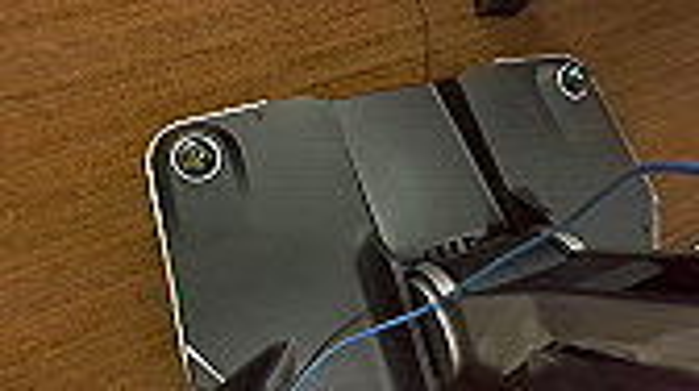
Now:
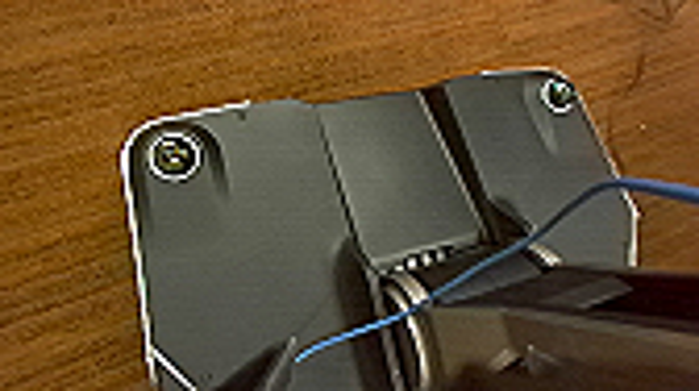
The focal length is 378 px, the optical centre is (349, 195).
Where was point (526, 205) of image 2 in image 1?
[546, 193]
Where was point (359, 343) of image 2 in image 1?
[388, 335]
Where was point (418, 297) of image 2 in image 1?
[446, 288]
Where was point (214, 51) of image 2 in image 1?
[225, 53]
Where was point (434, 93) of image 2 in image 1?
[448, 85]
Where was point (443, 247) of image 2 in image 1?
[464, 238]
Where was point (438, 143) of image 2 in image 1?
[455, 136]
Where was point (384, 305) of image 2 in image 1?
[411, 296]
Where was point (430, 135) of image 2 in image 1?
[447, 128]
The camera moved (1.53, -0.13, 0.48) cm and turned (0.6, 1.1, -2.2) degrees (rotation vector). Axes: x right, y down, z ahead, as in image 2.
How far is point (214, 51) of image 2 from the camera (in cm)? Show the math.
In image 1: (225, 53)
Lens distortion: small
With the camera's turn undone = (225, 53) rotated by (-0.6, -1.1, 2.2) degrees = (223, 52)
Parallax in x = 223 - 214 = 9 px, too small to triangulate
Depth ≈ 73.2 cm
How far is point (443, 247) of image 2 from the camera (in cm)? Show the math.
In image 1: (464, 238)
Lens distortion: small
With the camera's turn undone = (464, 238) rotated by (-0.6, -1.1, 2.2) degrees = (454, 246)
Parallax in x = 454 - 443 = 11 px
Pixels from centre = 454 - 349 = 105 px
Depth = (focal length × move right - pixels from centre × move ahead) / parallax = (378 × 1.53 - 105 × 0.48) / 11 = (578.34 - 50.4) / 11 = 527.94 / 11 = 48.0 cm
